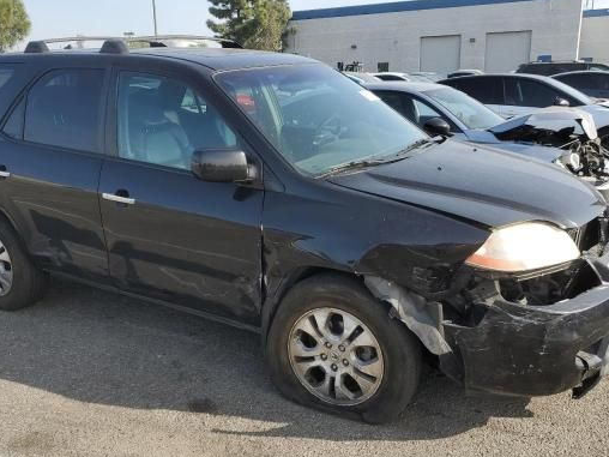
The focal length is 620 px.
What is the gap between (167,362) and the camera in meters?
3.84

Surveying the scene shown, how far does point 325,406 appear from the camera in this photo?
127 inches

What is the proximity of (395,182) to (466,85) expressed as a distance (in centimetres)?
822

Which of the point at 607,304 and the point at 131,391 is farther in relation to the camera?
the point at 131,391

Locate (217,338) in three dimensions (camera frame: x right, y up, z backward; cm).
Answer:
(-59, -75, -416)

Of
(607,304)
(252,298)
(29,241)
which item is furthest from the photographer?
(29,241)

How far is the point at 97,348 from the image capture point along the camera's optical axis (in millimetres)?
4065

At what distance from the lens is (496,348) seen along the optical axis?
8.99 ft

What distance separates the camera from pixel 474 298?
277 cm

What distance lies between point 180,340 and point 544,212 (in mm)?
2454

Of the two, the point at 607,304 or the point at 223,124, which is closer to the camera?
the point at 607,304

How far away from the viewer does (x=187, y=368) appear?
3770 millimetres

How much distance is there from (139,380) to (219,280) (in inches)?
32.7

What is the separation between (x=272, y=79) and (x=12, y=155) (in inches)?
74.9

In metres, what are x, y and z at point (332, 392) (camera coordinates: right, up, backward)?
(0.15, -0.86, -3.22)

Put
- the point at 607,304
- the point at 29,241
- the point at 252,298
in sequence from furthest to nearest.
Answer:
the point at 29,241 > the point at 252,298 > the point at 607,304

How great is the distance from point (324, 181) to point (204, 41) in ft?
8.16

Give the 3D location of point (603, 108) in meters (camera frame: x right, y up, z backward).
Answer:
(4.67, 1.87, -9.86)

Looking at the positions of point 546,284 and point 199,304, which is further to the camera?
point 199,304

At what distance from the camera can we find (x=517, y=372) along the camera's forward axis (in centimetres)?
277

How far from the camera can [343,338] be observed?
3063 mm

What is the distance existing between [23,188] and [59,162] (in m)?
0.40

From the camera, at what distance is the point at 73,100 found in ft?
13.1
